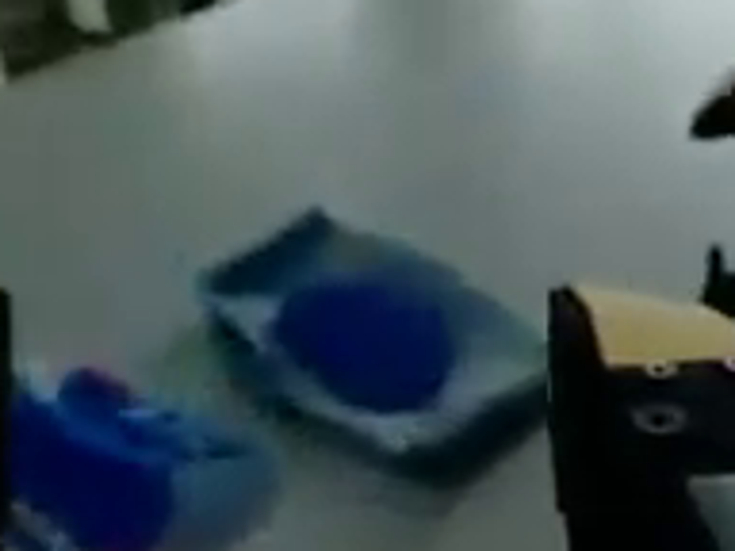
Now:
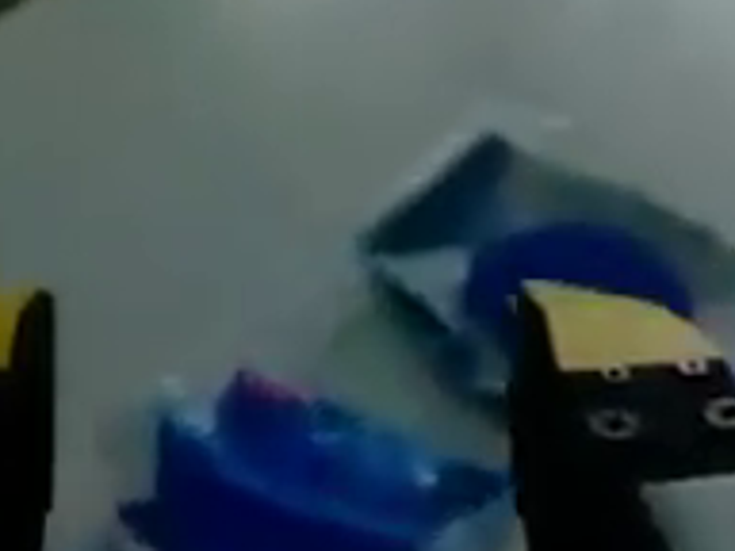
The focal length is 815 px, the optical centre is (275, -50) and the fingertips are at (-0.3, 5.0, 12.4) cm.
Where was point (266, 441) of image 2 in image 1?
[100, 414]
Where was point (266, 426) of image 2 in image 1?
[102, 404]
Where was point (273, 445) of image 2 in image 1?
[104, 416]
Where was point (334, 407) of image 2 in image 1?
[153, 394]
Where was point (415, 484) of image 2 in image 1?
[189, 445]
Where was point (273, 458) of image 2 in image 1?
[103, 424]
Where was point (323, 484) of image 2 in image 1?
[135, 443]
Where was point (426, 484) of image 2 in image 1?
[197, 445]
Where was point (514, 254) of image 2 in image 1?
[326, 301]
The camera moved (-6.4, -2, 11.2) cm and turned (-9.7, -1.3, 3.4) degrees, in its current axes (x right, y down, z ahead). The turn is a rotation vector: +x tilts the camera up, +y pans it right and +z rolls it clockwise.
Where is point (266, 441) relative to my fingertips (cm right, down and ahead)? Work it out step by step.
Match in image 1: (100, 414)
Lens distortion: large, but it has little effect on this depth
Without the rotation = (100, 414) rotated by (9.7, 1.3, -3.4) degrees = (153, 253)
Shift in y = 253 - 441 = -188 px
Pixels from centre = 253 - (-50) = 303 px
Depth = (focal length * move down - pixels from centre * move ahead) / shift = (815 * (-2) - 303 * 11.2) / (-188) = (-1630 - 3393.6) / (-188) = -5023.6 / (-188) = 26.7 cm
Right of the camera ≈ -0.4 cm
Down from the camera ≈ 18.5 cm
Offset = (right, down, depth) - fingertips = (-0.4, 18.5, 26.7) - (-0.3, 5.0, 12.4) = (-0.1, 13.5, 14.3) cm
If I closed now, would that point be between the fingertips? no
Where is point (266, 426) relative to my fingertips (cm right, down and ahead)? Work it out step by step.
Match in image 1: (102, 404)
Lens distortion: large, but it has little effect on this depth
Without the rotation = (102, 404) rotated by (9.7, 1.3, -3.4) degrees = (155, 244)
Shift in y = 244 - 426 = -182 px
Pixels from centre = 244 - (-50) = 294 px
Depth = (focal length * move down - pixels from centre * move ahead) / shift = (815 * (-2) - 294 * 11.2) / (-182) = (-1630 - 3292.8) / (-182) = -4922.8 / (-182) = 27.0 cm
Right of the camera ≈ -0.4 cm
Down from the camera ≈ 18.0 cm
Offset = (right, down, depth) - fingertips = (-0.4, 18.0, 27.0) - (-0.3, 5.0, 12.4) = (-0.1, 13.0, 14.6) cm
If I closed now, would that point be between the fingertips? no
